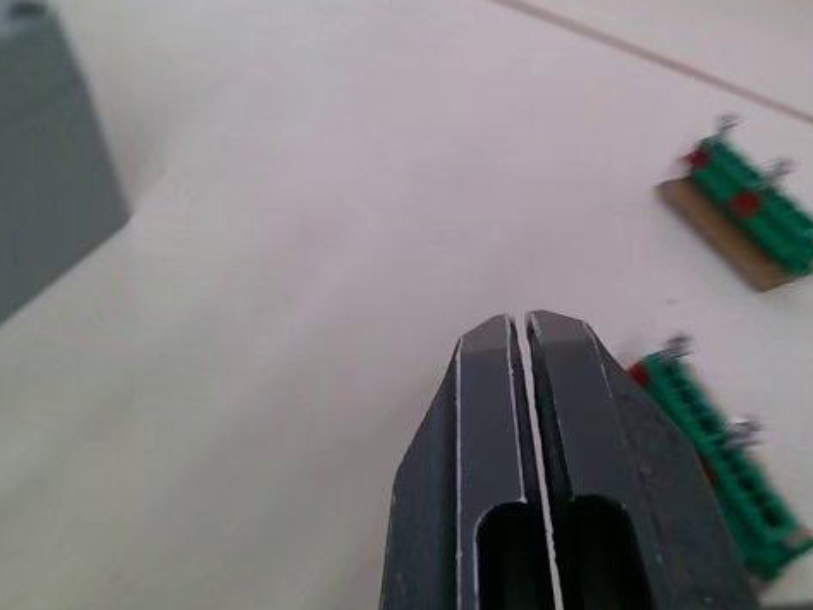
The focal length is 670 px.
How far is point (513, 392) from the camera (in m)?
0.079
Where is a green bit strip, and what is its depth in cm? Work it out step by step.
Pixel: (726, 459)
Edge pixels: (665, 345), (789, 563)
Apparent size = sqrt((789 - 665)^2 + (563 - 345)^2) = 251 px
Physical size: about 4.5 cm
Depth = focal length * physical size / apparent size = 670 * 4.5 / 251 = 12.0 cm
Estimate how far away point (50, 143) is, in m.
0.136
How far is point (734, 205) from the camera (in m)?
0.179
